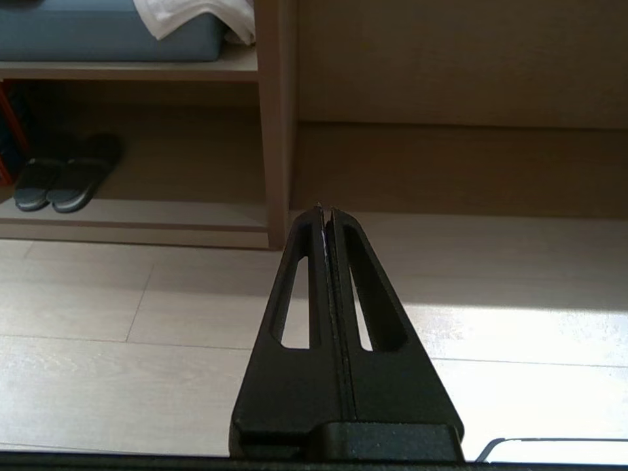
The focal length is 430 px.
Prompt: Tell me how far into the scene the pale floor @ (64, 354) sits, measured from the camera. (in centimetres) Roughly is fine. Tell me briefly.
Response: Looking through the camera, the pale floor @ (64, 354) is about 78 centimeters away.

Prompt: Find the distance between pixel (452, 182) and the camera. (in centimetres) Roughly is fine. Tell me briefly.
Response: In camera coordinates, pixel (452, 182) has a depth of 115 centimeters.

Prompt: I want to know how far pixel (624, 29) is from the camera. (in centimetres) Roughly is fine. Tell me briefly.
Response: The z-distance from the camera to pixel (624, 29) is 112 centimeters.

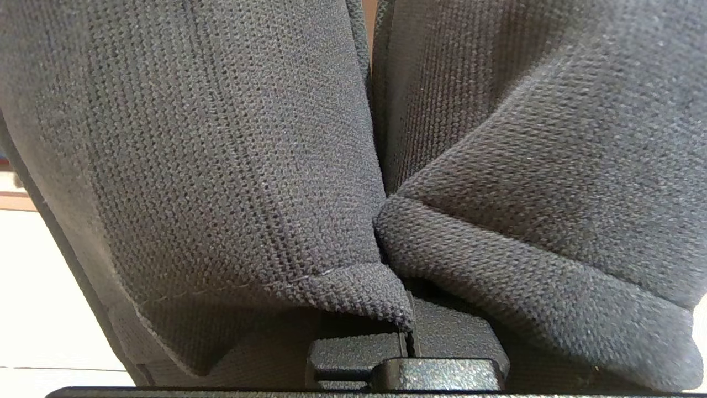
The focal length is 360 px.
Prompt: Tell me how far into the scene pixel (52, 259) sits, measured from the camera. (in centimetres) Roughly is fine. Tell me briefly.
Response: Looking through the camera, pixel (52, 259) is about 85 centimeters away.

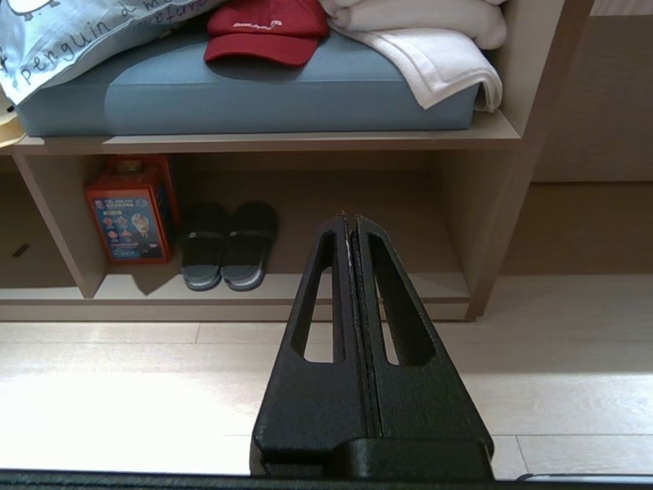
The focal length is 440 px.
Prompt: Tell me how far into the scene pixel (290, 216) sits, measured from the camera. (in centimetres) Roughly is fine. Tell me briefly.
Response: Looking through the camera, pixel (290, 216) is about 111 centimeters away.

